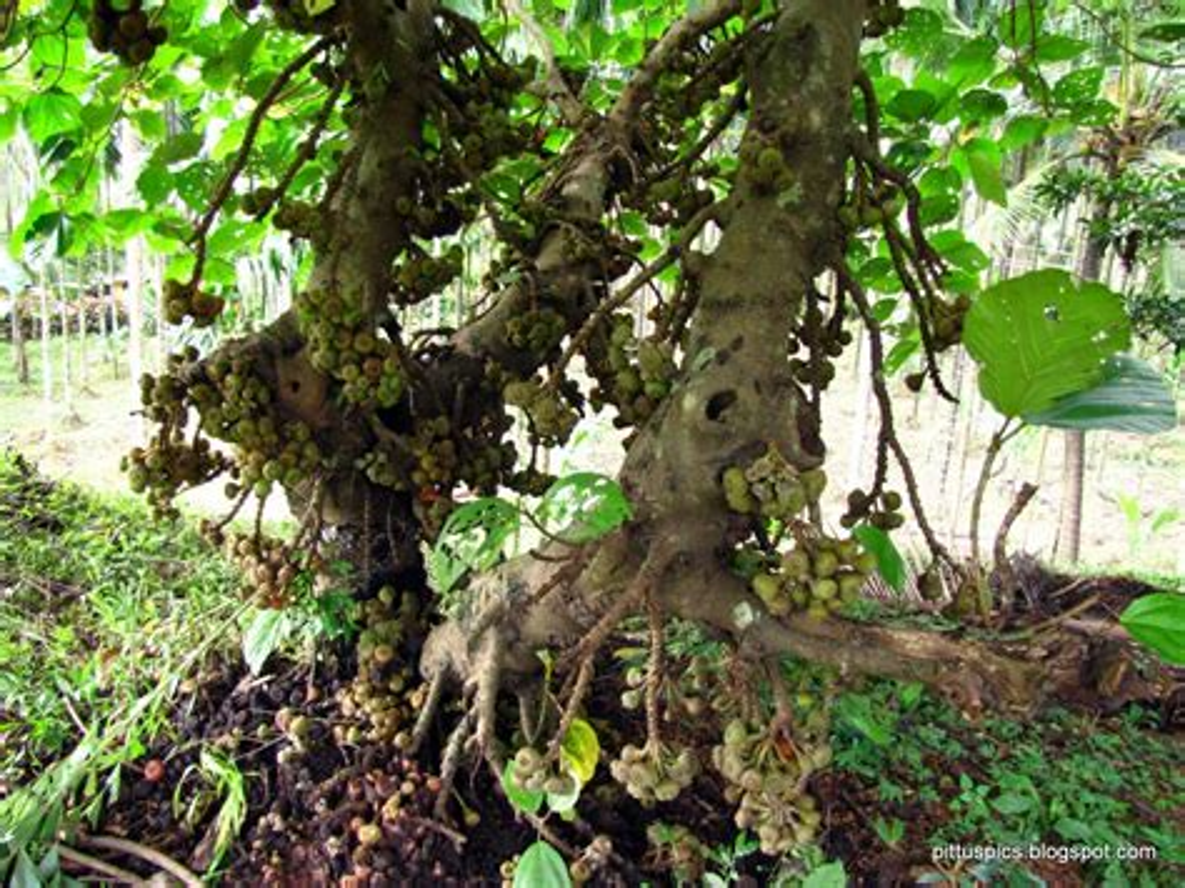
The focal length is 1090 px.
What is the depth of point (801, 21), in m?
1.51
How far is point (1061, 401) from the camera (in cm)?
132.9
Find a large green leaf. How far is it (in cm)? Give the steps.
Position in the image: (1043, 338)
Edges: (981, 363), (1121, 306)
Span in the image = sqrt((1121 - 981)**2 + (363 - 306)**2) = 151 px
True span ~ 17.9 cm
Distance from the camera = focal length * true span / span in the image = 1090 * 17.9 / 151 = 129.2 cm
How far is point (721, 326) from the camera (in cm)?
148.2
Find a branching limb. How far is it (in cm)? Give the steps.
Position in the image: (888, 411)
Edges: (846, 268), (938, 559)
Span in the image = sqrt((938 - 846)**2 + (559 - 268)**2) = 305 px
True span ~ 42.8 cm
Distance from the camera = focal length * true span / span in the image = 1090 * 42.8 / 305 = 153.0 cm
